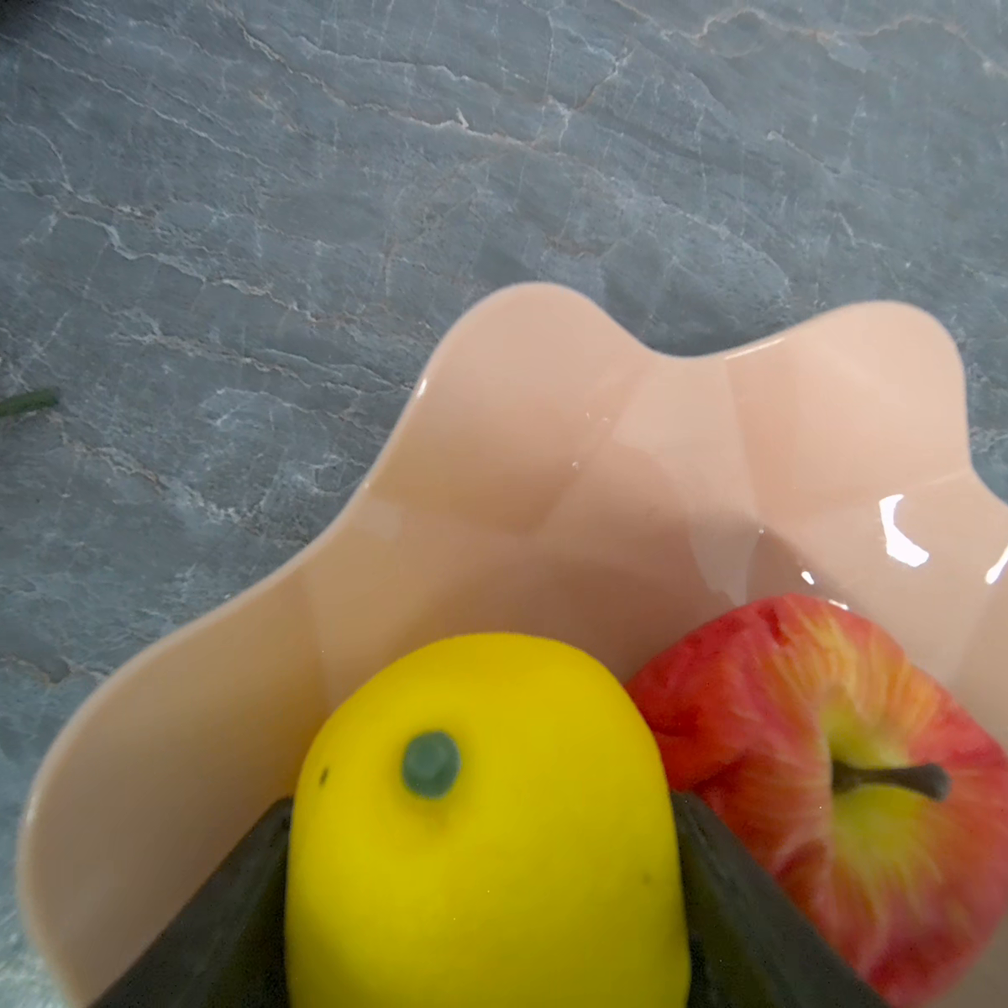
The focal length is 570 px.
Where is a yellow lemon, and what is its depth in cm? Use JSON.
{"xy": [483, 884], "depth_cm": 6.1}
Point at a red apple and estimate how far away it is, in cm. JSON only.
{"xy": [831, 750], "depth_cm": 9.6}
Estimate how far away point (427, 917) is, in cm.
6.0
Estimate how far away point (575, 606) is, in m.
0.147
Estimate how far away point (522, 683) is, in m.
0.073
